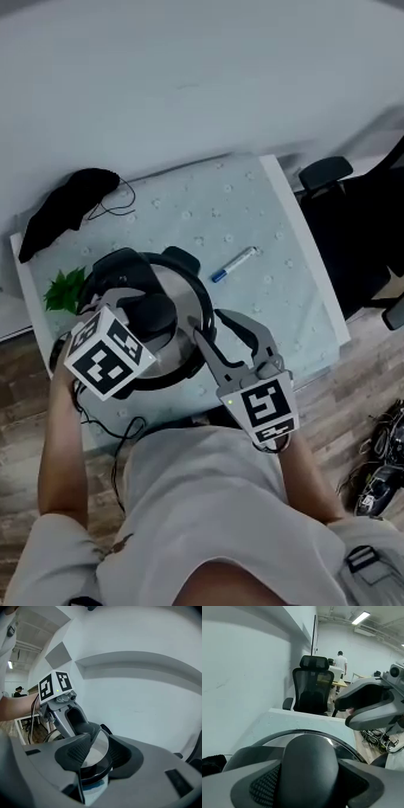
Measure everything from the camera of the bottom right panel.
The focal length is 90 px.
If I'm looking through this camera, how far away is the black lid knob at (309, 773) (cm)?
around 7.8 centimeters

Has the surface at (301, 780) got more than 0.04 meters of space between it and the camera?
yep

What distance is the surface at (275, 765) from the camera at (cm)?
around 8.4 centimeters

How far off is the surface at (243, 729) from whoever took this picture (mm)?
around 480 millimeters

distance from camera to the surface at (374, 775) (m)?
around 0.046 meters

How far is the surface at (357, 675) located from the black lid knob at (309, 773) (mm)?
around 4449 millimeters

